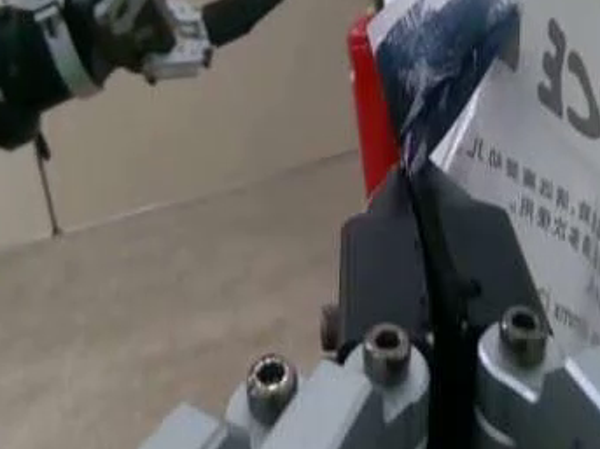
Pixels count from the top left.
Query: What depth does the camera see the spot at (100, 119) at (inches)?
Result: 86.3 in.
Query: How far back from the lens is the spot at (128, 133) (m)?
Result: 2.214 m.
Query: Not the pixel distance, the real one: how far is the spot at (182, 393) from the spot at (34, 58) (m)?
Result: 0.760 m.
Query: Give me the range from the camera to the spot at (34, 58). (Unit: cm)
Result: 33.0 cm.
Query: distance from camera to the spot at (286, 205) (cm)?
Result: 190.2 cm.
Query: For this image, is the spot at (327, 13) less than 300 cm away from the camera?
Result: Yes.
